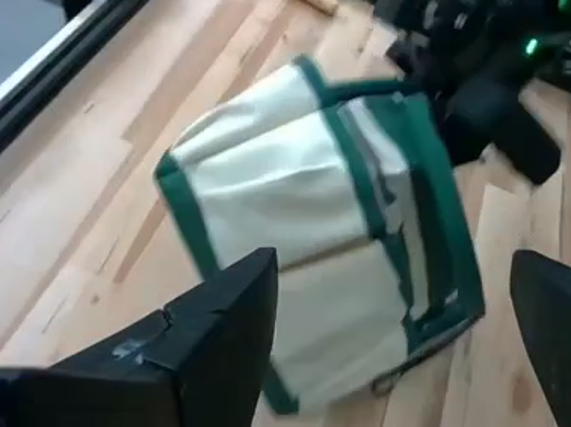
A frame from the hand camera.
> Need the left-right offset of the bag at [307, 171] wrt the fingertips.
A. 0.032 m left
B. 0.032 m right
A
> Would the gripper still be short of the bag at [307, 171] after advancing 0.078 m in the direction it points?
A. Yes
B. No
A
